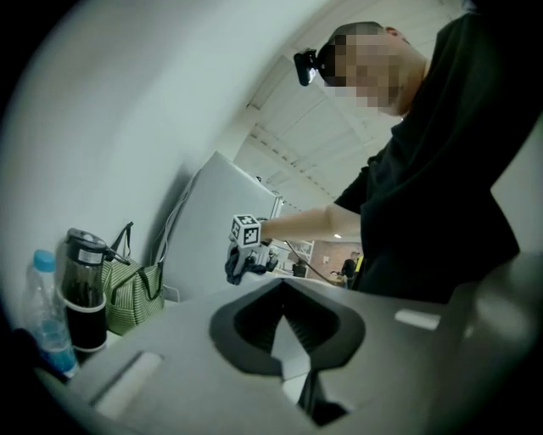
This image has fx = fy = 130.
Which one is farther, camera-wise: pixel column 307, row 161 or pixel column 194, row 205? Answer in a sentence.

In terms of distance to the camera, between pixel column 307, row 161 and pixel column 194, row 205 the larger belongs to pixel column 307, row 161.

How far back from the lens is pixel column 327, row 135? Answer in a sentence.

The z-distance from the camera to pixel column 327, row 135 is 173 cm.

How far is pixel column 279, row 194 from me, looking through this camera? Answer in a sentence.

Looking through the camera, pixel column 279, row 194 is about 390 cm away.

distance from camera to pixel column 203, row 248? Answer in a sentence.

The estimated depth of pixel column 203, row 248 from the camera is 55 cm.

how far is pixel column 307, row 161 from pixel column 203, row 248 in real life
Answer in a sentence.

distance from pixel column 203, row 248 to pixel column 307, row 161 is roughly 241 cm

In this photo, does pixel column 243, row 139 lie less than 100 cm from the point the shot was taken from?

no

Would you say pixel column 257, row 156 lies more than 100 cm from where the camera is?

yes

